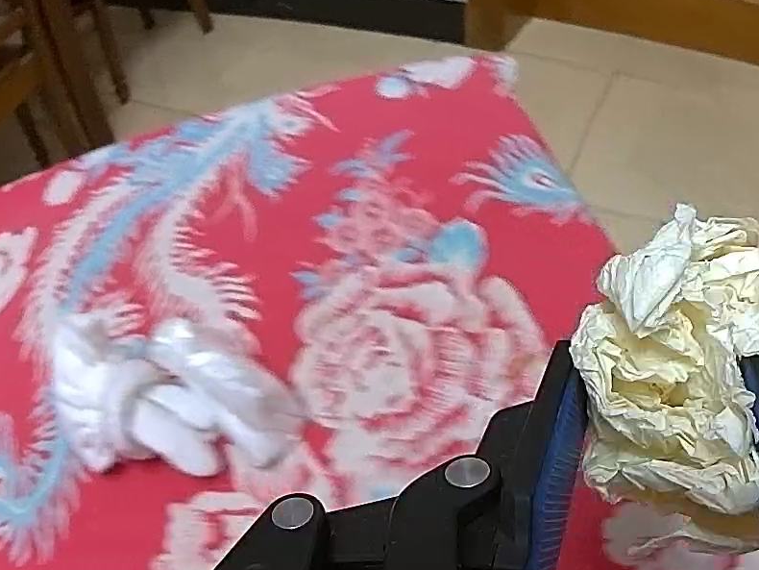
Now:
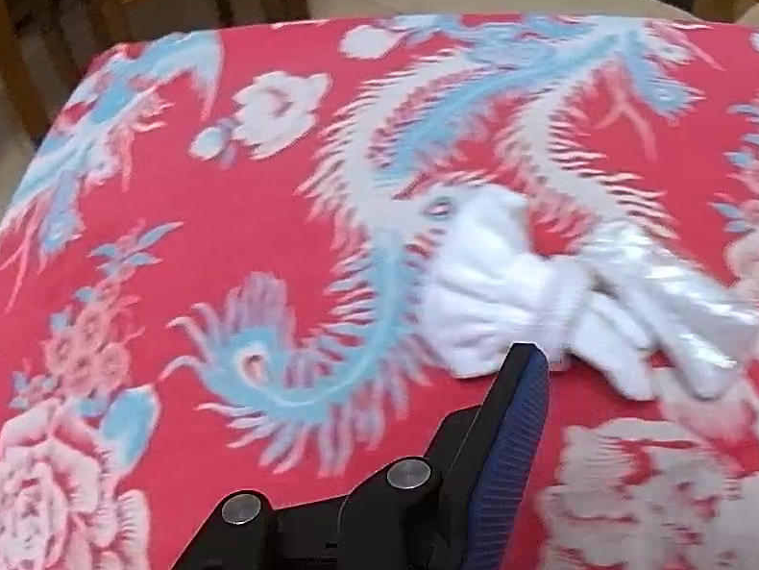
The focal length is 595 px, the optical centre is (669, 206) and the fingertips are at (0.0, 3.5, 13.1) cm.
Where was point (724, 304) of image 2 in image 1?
[236, 380]
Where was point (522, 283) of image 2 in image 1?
[92, 390]
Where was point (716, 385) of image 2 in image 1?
[265, 454]
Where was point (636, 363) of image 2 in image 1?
[193, 443]
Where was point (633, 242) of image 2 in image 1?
[178, 336]
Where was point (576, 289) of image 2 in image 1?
[122, 389]
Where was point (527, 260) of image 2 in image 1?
[96, 369]
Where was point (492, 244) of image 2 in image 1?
[72, 362]
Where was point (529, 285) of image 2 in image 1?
[95, 390]
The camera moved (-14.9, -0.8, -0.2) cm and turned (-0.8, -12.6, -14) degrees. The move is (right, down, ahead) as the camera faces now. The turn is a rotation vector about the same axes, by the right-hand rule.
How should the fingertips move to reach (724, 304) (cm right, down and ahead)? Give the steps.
Same point in image 1: (236, 380)
Lens distortion: too large to triangulate
Estimated depth ~ 20.4 cm
Right of the camera = (x - centre x) * depth / focal length = (724 - 669) * 20.4 / 595 = 1.9 cm
Down from the camera = (y - centre y) * depth / focal length = (304 - 206) * 20.4 / 595 = 3.4 cm
Offset = (right, down, depth) - fingertips = (1.9, 3.4, 20.4) - (0.0, 3.5, 13.1) = (1.9, -0.1, 7.3) cm
Would the fingertips close on that exact spot? no
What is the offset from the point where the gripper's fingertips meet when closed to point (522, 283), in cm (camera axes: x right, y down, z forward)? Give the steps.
Same point in image 1: (92, 390)
Lens distortion: too large to triangulate
Estimated depth ~ 18.3 cm
Right of the camera ~ -4.7 cm
Down from the camera ~ 2.4 cm
Offset = (right, down, depth) - fingertips = (-4.7, 2.4, 18.3) - (0.0, 3.5, 13.1) = (-4.7, -1.1, 5.2) cm
Would the fingertips close on that exact spot? no
